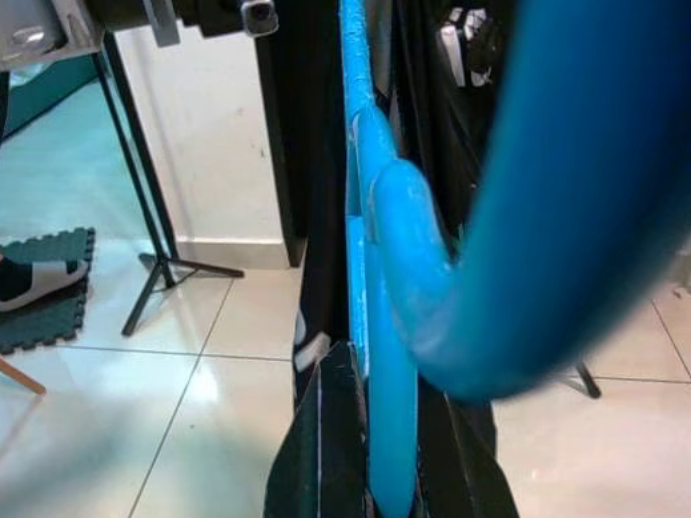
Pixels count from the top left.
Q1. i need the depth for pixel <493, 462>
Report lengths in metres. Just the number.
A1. 0.073

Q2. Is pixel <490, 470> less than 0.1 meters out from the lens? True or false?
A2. true

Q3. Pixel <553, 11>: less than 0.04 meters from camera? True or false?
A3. false

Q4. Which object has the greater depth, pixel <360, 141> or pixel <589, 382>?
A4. pixel <589, 382>

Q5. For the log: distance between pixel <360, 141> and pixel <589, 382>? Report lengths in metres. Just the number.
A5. 1.118

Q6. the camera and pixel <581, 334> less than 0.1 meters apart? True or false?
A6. true

